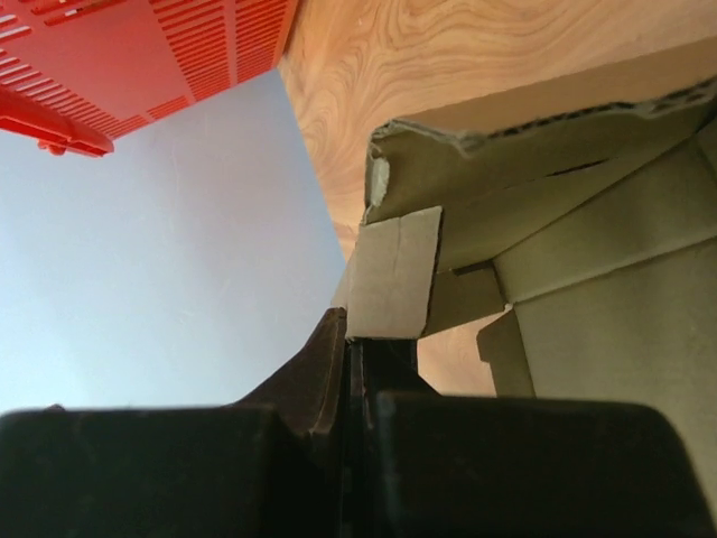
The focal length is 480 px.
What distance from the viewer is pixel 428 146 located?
0.295 ft

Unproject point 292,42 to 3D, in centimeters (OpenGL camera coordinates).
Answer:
(-6.6, 22.8, -47.9)

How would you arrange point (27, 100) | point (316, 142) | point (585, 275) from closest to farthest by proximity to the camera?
point (585, 275) → point (27, 100) → point (316, 142)

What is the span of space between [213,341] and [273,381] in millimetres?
640

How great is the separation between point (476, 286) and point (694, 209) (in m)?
0.092

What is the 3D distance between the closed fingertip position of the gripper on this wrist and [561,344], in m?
0.091

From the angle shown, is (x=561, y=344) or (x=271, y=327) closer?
(x=561, y=344)

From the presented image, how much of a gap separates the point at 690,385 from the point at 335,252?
0.601 meters

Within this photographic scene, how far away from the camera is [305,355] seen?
0.343 ft

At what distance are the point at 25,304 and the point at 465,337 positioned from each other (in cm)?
61.1

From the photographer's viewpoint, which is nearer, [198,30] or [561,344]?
[561,344]

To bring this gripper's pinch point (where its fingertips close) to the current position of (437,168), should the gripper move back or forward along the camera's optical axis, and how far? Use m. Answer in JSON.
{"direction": "back", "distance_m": 0.054}

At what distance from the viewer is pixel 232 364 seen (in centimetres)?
70.3

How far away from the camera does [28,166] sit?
617 mm

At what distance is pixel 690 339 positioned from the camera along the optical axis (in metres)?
0.125

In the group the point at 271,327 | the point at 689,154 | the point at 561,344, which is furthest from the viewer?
the point at 271,327

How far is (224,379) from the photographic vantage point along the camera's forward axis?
70.2 centimetres

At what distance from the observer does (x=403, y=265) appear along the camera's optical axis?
10.3 centimetres

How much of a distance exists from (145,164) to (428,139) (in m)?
0.647

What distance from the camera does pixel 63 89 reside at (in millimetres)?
322

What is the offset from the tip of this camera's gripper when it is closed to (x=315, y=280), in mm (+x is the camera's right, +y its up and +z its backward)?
(-55, 0, -565)

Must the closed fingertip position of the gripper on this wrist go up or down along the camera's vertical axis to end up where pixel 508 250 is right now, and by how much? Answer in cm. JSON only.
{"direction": "up", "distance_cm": 2.4}

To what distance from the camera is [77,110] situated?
0.382 metres

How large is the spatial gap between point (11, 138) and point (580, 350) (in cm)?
71.6

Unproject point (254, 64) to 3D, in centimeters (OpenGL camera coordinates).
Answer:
(-10.5, 20.8, -48.4)

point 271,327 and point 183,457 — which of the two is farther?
point 271,327

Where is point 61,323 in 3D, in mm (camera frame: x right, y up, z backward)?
(-408, -75, -647)
